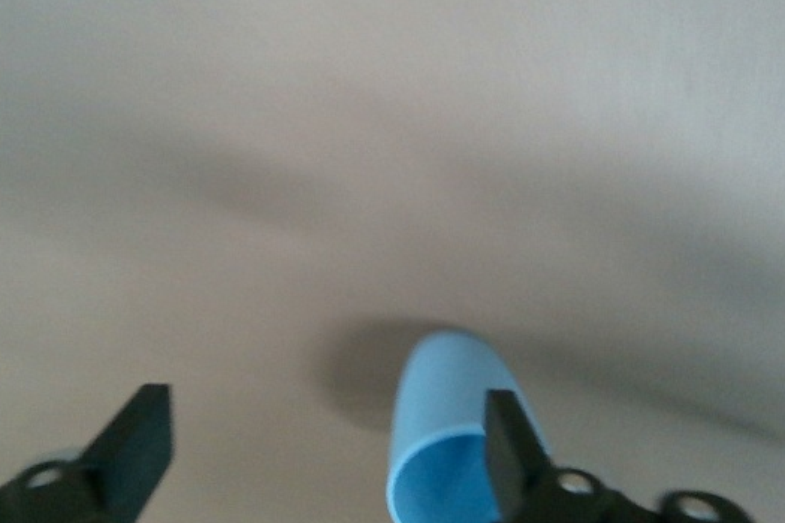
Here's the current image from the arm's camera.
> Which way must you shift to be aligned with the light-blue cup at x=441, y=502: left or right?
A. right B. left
A
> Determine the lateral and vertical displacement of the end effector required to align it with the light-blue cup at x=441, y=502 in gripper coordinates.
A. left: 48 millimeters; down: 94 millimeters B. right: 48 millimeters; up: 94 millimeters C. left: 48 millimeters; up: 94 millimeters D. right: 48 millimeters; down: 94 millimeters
D
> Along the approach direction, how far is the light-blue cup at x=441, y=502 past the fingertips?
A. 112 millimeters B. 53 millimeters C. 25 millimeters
A
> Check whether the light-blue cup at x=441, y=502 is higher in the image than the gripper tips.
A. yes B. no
B
